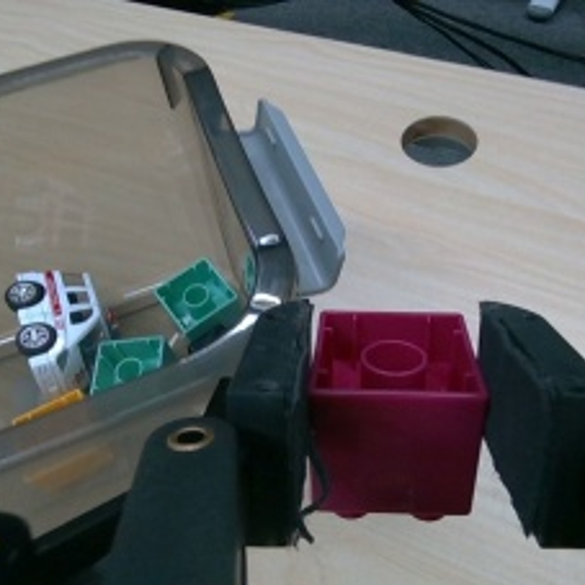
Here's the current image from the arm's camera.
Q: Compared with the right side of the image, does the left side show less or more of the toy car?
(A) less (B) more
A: B
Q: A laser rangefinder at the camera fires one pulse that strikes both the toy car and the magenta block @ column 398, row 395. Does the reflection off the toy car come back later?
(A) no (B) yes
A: B
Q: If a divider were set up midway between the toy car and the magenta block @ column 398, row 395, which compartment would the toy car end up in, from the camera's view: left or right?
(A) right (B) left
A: B
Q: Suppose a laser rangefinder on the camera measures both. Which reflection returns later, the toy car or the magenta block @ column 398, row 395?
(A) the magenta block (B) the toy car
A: B
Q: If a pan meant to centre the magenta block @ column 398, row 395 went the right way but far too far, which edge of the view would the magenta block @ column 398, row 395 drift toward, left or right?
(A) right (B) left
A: B
